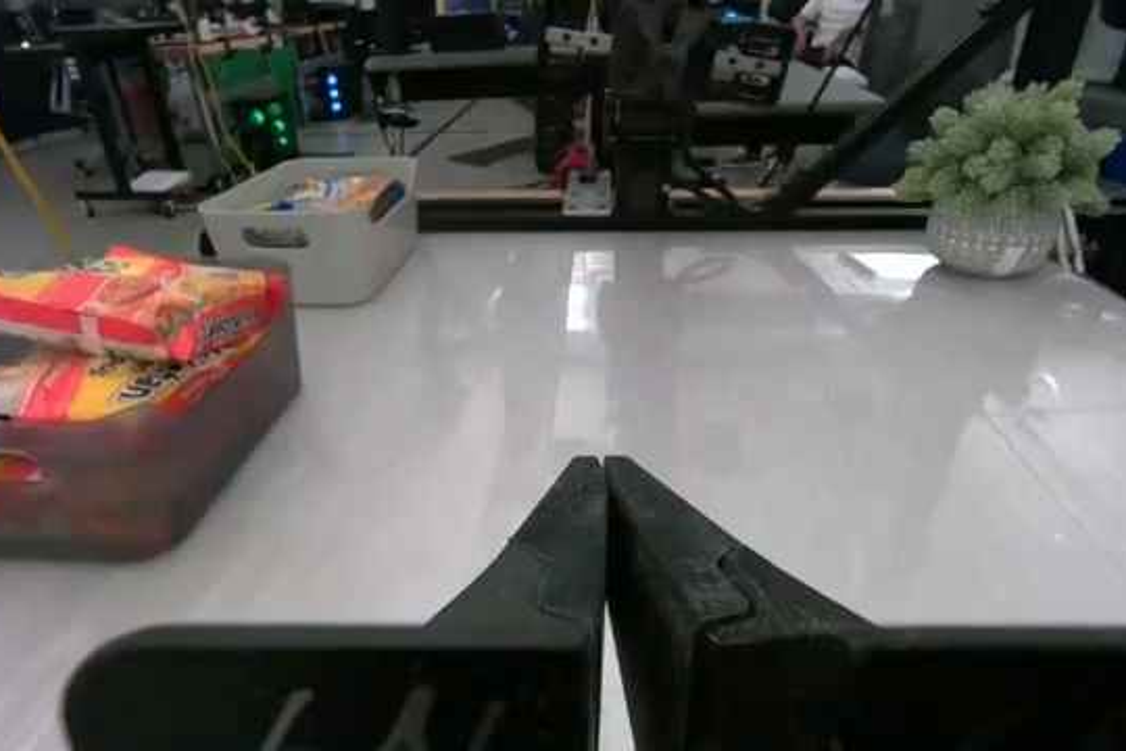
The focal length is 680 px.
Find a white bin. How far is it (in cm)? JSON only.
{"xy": [340, 251], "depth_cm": 53.3}
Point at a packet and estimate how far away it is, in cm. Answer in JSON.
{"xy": [142, 305], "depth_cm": 32.1}
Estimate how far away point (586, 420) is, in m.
0.399
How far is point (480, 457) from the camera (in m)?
0.370
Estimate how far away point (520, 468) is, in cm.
36.1
